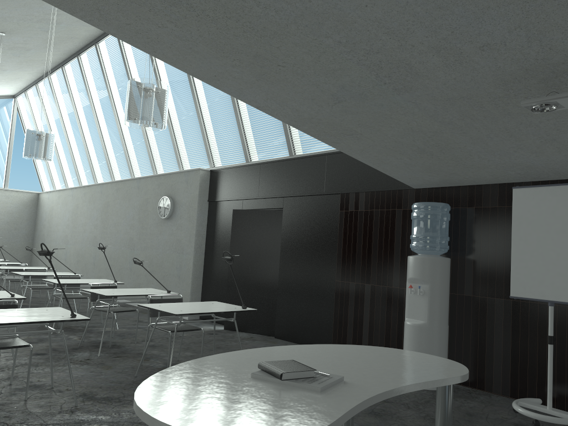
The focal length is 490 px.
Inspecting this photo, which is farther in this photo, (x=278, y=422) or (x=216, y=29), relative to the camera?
(x=216, y=29)

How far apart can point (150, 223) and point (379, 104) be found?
6.80 meters

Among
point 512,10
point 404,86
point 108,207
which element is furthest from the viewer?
point 108,207

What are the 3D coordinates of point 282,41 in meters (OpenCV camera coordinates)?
(-0.01, -1.00, 2.87)

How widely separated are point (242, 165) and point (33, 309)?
4.34 m

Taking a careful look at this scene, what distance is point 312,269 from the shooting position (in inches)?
254

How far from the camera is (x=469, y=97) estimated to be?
10.3 feet

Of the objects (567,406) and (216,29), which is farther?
(567,406)

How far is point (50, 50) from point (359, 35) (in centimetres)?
982

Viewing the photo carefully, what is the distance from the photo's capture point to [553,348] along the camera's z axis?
4275 mm

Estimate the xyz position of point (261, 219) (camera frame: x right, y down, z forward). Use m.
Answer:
(-0.33, 0.09, 7.23)

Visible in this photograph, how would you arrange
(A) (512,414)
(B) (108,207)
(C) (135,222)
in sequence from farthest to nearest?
(B) (108,207)
(C) (135,222)
(A) (512,414)

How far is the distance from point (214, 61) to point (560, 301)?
321cm

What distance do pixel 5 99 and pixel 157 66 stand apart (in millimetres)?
8033

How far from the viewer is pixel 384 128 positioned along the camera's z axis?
3.88 m

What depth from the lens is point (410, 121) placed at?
12.0ft

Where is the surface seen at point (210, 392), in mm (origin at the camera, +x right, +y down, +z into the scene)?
(-254, 619, 1697)

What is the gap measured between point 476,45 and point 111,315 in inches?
286

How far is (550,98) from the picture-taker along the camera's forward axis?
2.65m

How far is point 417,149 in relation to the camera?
13.8ft

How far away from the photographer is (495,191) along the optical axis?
477 centimetres

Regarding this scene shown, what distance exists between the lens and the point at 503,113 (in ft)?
10.8

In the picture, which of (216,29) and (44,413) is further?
(44,413)
